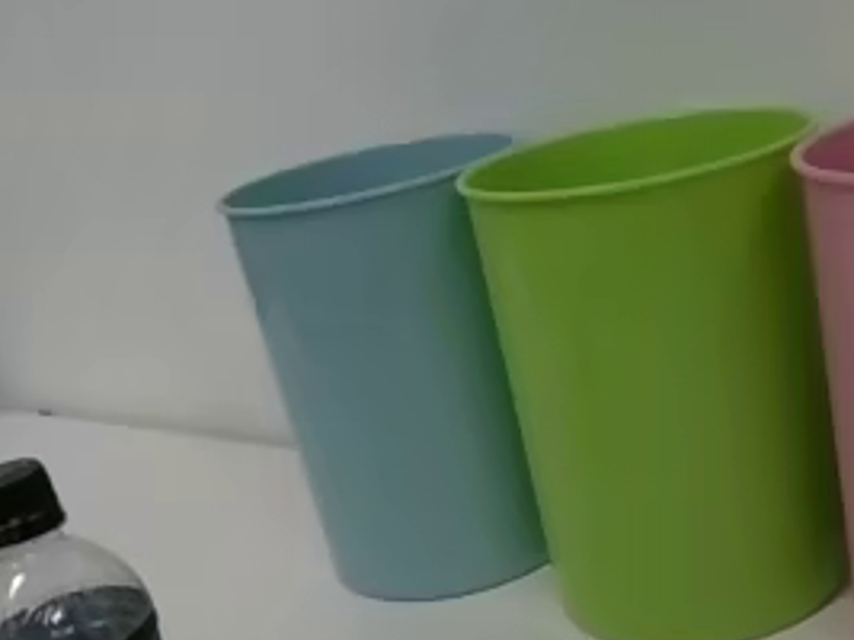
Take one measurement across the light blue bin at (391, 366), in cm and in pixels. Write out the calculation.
Actual size ~ 26.2 cm
Opposite edges: (362, 151), (433, 600)
Apparent size = sqrt((433 - 362)**2 + (600 - 151)**2) = 455 px
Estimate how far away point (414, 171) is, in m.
0.719
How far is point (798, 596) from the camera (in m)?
0.593
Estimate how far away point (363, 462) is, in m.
0.657
